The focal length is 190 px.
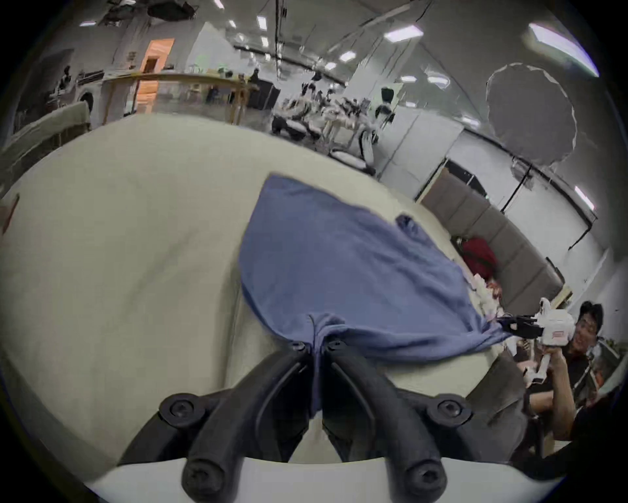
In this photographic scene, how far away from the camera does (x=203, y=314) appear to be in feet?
0.48

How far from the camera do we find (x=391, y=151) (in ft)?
10.02

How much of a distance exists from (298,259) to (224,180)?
23.2 centimetres

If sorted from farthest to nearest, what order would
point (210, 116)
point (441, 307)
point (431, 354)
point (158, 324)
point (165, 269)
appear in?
1. point (210, 116)
2. point (441, 307)
3. point (431, 354)
4. point (165, 269)
5. point (158, 324)

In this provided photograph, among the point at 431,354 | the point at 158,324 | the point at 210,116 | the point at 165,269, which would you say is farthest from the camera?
the point at 210,116

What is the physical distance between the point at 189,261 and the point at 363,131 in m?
2.73

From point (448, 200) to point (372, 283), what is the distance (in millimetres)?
1174

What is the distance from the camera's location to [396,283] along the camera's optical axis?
1.007ft

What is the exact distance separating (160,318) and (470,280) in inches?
36.61

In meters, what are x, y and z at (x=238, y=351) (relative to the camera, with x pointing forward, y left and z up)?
(0.140, 0.066, -0.087)

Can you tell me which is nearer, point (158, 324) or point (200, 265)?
point (158, 324)

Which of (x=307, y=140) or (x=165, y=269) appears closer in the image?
(x=165, y=269)

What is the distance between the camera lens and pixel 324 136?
4.13 m

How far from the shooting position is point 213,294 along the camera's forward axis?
0.17 metres

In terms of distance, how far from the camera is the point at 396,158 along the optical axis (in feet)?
9.62

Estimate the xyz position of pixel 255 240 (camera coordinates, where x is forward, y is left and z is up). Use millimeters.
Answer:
(244, 80, 16)

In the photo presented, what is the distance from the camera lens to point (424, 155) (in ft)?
7.83

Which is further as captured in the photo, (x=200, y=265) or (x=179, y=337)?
(x=200, y=265)

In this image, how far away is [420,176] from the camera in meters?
2.49

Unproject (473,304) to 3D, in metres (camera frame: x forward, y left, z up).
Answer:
(0.470, -0.549, -0.179)

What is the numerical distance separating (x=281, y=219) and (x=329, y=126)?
460.6 centimetres

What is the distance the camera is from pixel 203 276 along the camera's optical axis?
172mm

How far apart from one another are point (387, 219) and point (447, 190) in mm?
884
